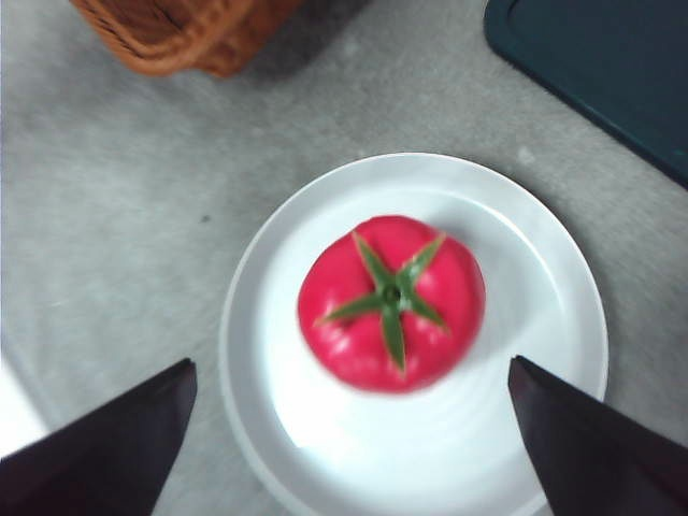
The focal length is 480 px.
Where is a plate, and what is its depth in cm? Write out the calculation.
Location: (536, 269)
Opposite edges: (219, 334), (606, 334)
Size in the image = 606 - 219 = 387 px
Real size ~ 18.7 cm
Distance from the camera = focal length * real size / size in the image = 480 * 18.7 / 387 = 23.2 cm
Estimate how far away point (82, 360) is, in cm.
30.2
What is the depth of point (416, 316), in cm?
18.8
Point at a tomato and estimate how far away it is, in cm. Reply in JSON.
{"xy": [391, 302], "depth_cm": 19.1}
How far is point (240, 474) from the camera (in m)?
0.259
